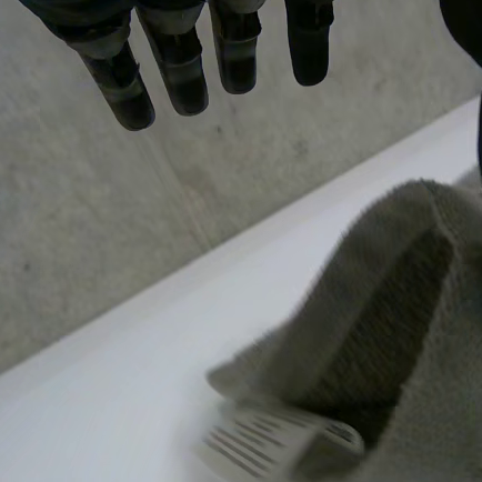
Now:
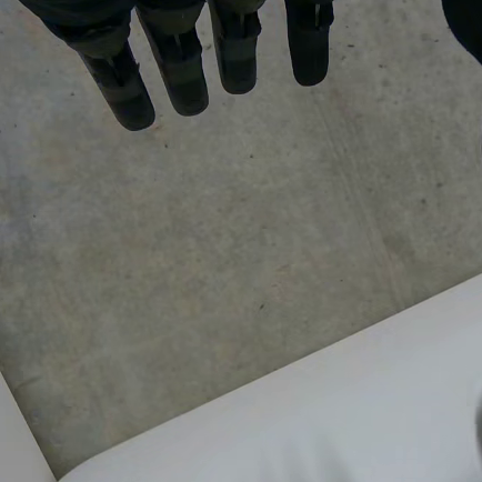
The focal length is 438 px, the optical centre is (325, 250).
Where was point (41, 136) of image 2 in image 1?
out of view
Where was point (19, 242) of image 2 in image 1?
out of view
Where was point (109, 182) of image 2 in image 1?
out of view
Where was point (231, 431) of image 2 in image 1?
[77, 370]
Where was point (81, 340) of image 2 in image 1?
out of view
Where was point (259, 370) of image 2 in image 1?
[115, 304]
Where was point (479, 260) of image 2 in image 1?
[344, 155]
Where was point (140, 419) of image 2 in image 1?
out of view
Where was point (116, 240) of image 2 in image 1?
out of view
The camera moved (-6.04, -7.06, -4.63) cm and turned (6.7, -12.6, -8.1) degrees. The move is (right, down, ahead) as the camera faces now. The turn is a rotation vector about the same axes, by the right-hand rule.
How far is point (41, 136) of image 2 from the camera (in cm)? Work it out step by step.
In image 1: out of view, so can't triangulate
Depth ≈ 59.0 cm
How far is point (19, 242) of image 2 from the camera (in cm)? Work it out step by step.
In image 1: out of view, so can't triangulate
Depth ≈ 59.0 cm
